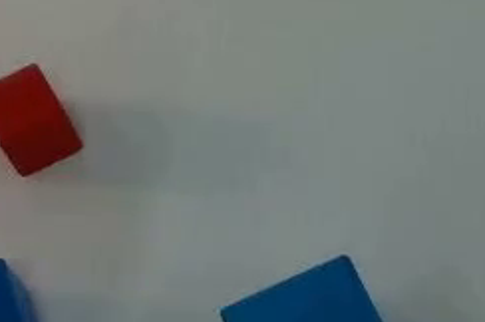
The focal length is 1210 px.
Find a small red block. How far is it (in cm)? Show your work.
Location: (24, 114)
Edge pixels: (5, 78), (52, 163)
Span in pixels = √((52 − 5)² + (163 − 78)²) = 97 px
True span ≈ 3.8 cm
Distance from the camera = focal length × true span / span in pixels = 1210 × 3.8 / 97 = 47.4 cm
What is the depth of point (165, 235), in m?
0.486
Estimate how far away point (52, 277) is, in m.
0.480
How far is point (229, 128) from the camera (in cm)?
50.8
